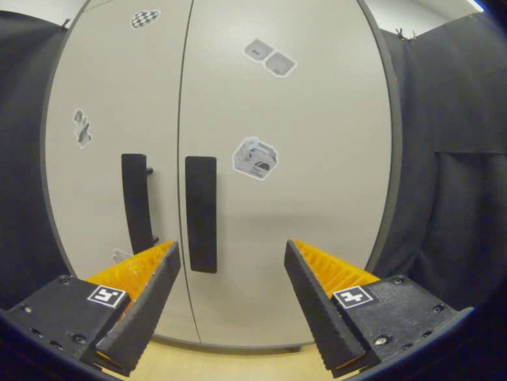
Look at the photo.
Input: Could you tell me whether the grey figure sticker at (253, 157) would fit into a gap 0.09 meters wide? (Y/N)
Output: Y
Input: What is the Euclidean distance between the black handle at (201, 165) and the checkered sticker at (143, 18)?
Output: Estimated: 0.267 meters.
